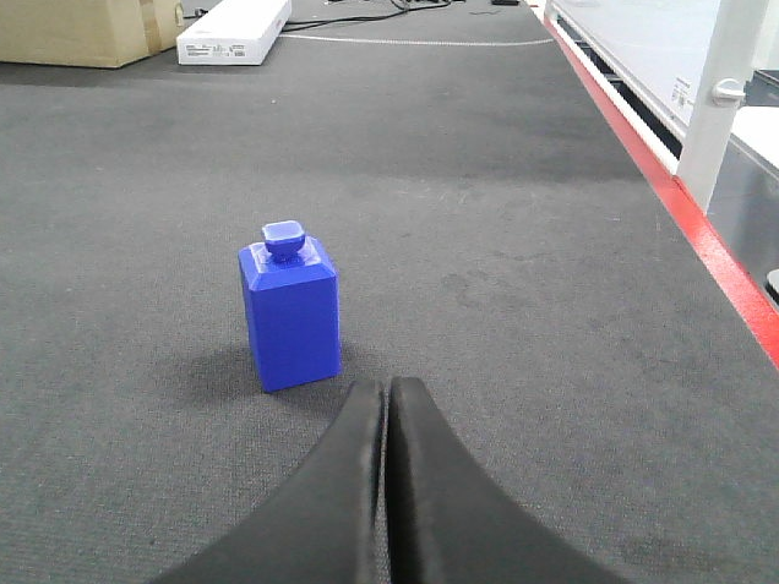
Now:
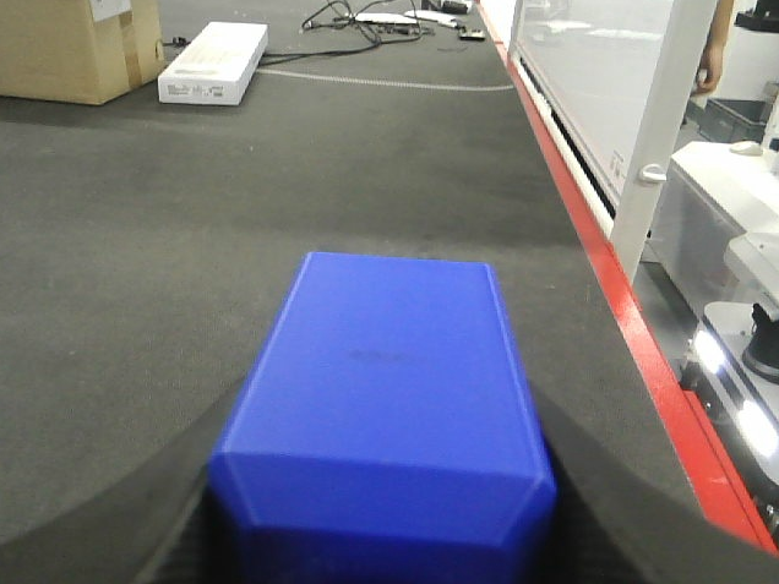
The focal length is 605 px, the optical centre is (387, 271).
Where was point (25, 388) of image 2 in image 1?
[13, 325]
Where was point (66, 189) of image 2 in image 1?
[77, 140]
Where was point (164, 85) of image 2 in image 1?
[183, 45]
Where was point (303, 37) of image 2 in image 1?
[328, 7]
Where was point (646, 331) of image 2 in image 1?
[730, 260]
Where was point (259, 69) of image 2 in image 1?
[282, 34]
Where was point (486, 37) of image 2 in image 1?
[521, 1]
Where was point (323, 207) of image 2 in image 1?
[351, 151]
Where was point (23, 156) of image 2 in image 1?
[35, 113]
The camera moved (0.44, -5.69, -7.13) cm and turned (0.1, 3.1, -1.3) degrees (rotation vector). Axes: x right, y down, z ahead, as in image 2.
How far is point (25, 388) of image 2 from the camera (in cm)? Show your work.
Match in image 1: (13, 325)
Lens distortion: small
With the camera's turn undone = (13, 325) rotated by (-0.1, -3.1, 1.3) degrees = (-35, 319)
Shift in y = 319 - 388 = -69 px
Pixels from centre = 319 - 271 = 48 px
Depth = (focal length * move down - pixels from centre * move ahead) / shift = (605 * (-5.69) - 48 * (-7.13)) / (-69) = (-3442.45 - (-342.24)) / (-69) = -3100.21 / (-69) = 44.9 cm
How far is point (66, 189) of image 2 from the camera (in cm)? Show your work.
Match in image 1: (77, 140)
Lens distortion: small
With the camera's turn undone = (77, 140) rotated by (-0.1, -3.1, 1.3) degrees = (38, 130)
Shift in y = 130 - 189 = -59 px
Pixels from centre = 130 - 271 = -141 px
Depth = (focal length * move down - pixels from centre * move ahead) / shift = (605 * (-5.69) - (-141) * (-7.13)) / (-59) = (-3442.45 - 1005.33) / (-59) = -4447.78 / (-59) = 75.4 cm
